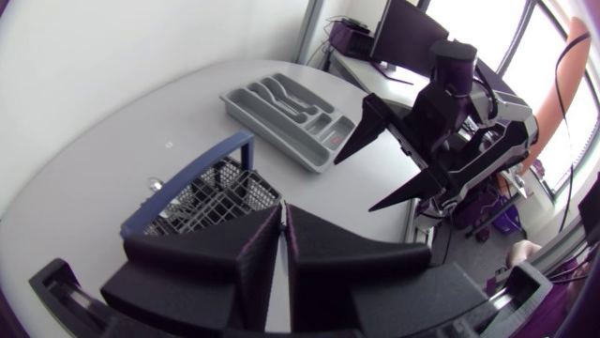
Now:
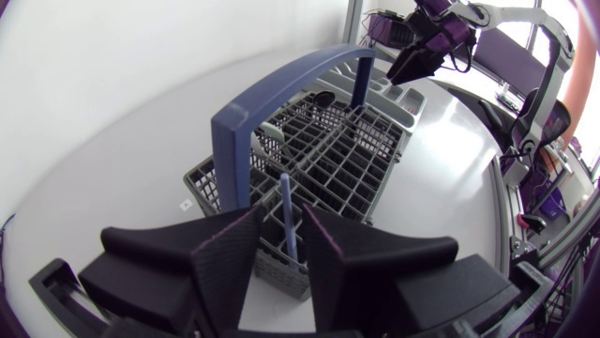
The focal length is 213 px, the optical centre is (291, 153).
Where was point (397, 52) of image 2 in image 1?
[352, 63]
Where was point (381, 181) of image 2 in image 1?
hidden
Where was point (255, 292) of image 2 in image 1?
hidden
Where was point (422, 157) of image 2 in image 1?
[331, 193]
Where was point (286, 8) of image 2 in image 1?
[239, 19]
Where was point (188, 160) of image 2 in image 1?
[131, 187]
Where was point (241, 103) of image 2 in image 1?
[129, 229]
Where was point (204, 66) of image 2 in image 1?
[153, 82]
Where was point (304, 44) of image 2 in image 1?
[257, 51]
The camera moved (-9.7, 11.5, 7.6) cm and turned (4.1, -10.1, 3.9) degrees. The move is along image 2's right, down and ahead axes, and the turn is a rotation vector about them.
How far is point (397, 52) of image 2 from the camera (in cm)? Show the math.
Same point in image 1: (352, 63)
Lens distortion: too large to triangulate
Depth ≈ 114.9 cm
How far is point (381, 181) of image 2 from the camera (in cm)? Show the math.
Same point in image 1: hidden, so can't triangulate
Depth ≈ 18.1 cm
